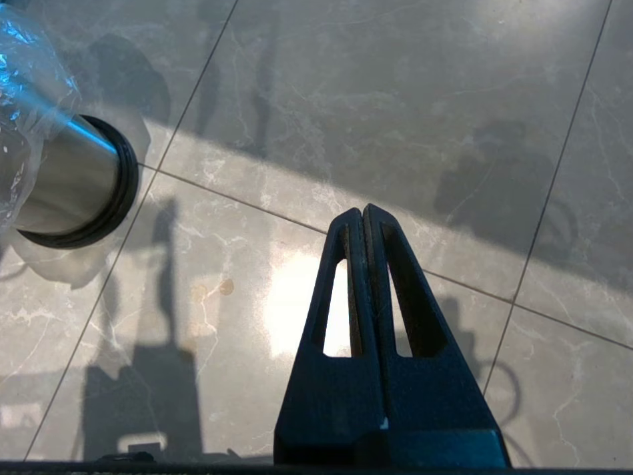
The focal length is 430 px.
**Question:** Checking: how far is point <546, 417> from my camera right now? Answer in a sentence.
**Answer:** Point <546, 417> lies at roughly 566 mm from the camera.

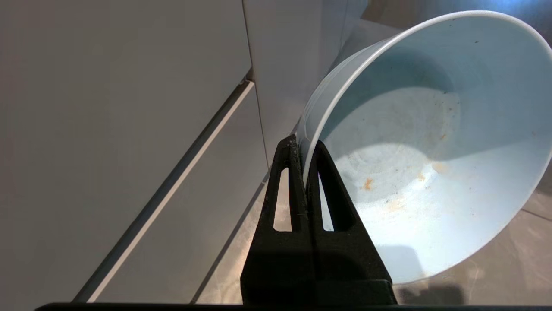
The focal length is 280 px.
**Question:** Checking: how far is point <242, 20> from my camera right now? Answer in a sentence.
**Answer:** Point <242, 20> lies at roughly 340 mm from the camera.

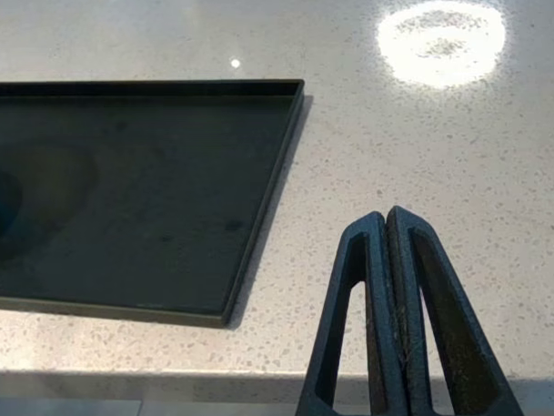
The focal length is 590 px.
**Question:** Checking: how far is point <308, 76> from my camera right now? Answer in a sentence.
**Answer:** Point <308, 76> lies at roughly 535 mm from the camera.

